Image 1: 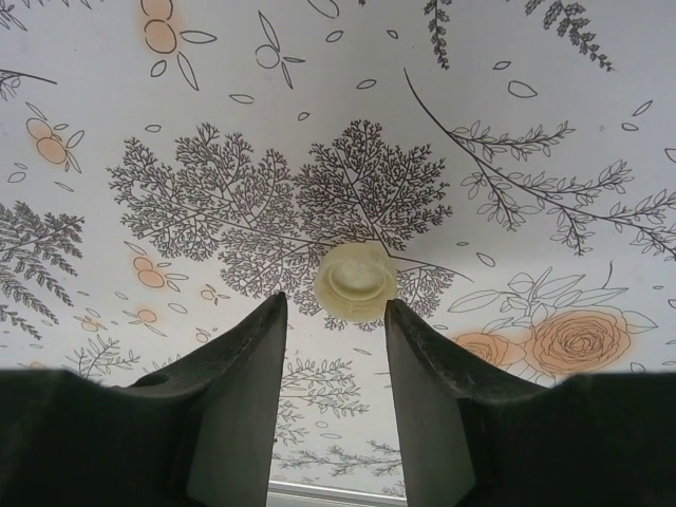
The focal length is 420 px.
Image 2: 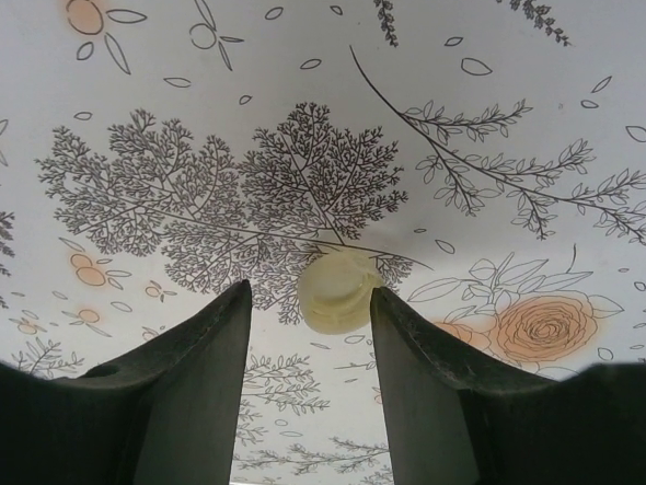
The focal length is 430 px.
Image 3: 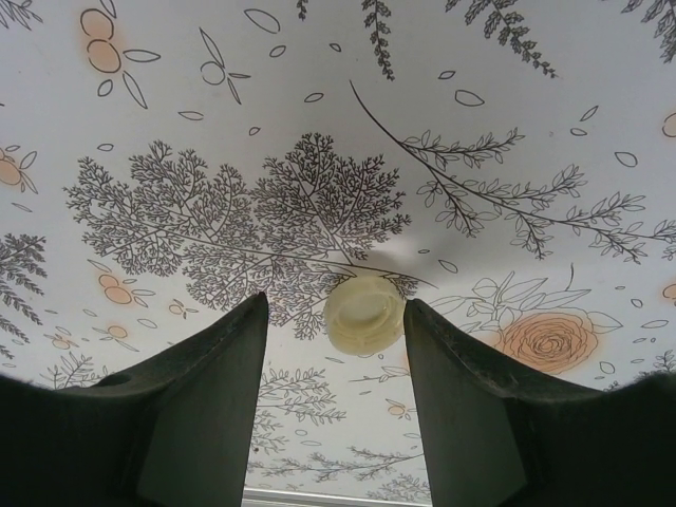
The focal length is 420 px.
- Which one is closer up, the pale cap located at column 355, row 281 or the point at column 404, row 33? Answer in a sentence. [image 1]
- It's the point at column 404, row 33.
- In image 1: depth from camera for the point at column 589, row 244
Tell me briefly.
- Somewhere near 142 mm.
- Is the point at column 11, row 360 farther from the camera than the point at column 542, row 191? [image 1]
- Yep.
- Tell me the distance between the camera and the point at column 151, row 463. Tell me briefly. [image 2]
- Roughly 64 mm from the viewpoint.
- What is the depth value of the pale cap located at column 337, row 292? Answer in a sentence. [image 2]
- It's about 157 mm away.
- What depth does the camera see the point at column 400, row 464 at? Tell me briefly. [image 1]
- Somewhere near 239 mm.
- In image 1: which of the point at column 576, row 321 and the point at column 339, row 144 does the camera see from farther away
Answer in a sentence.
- The point at column 576, row 321 is further away.
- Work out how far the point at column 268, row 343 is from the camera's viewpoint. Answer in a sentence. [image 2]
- Its depth is about 184 mm.
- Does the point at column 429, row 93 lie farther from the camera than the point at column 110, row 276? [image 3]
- Nope.
